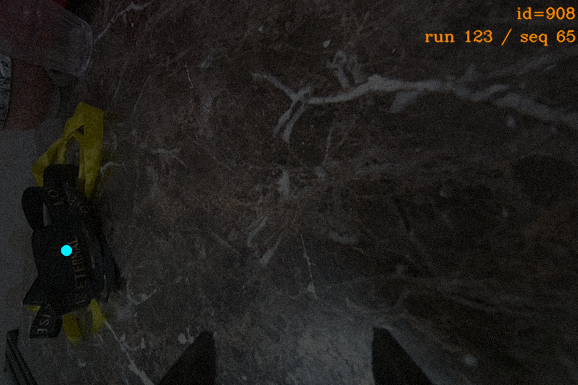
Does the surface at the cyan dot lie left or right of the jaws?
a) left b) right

a)

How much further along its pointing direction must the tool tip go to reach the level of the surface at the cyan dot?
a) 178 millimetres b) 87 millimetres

a)

